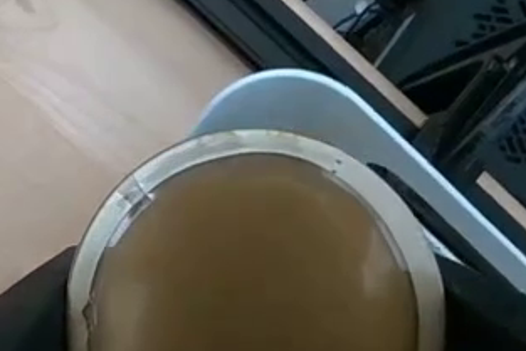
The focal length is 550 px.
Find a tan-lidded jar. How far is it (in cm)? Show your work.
Pixel: (257, 284)
Endpoints: (69, 303), (442, 303)
Size in pixels = 442 - 69 = 373 px
True size ≈ 5.7 cm
Depth = focal length · true size / size in pixels = 550 · 5.7 / 373 = 8.4 cm
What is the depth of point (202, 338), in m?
0.081
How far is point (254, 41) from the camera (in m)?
0.187
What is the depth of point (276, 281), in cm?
8.1
